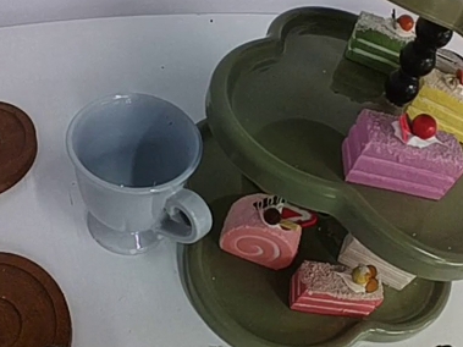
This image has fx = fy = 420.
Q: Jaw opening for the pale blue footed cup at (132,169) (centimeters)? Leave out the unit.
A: 8.1
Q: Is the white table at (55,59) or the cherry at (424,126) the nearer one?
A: cherry
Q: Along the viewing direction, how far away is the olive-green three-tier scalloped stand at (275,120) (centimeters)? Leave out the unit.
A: 24.6
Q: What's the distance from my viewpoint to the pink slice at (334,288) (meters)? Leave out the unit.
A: 0.291
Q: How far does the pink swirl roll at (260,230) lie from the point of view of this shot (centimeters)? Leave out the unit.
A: 30.1
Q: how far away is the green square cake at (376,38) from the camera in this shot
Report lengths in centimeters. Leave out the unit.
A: 29.6
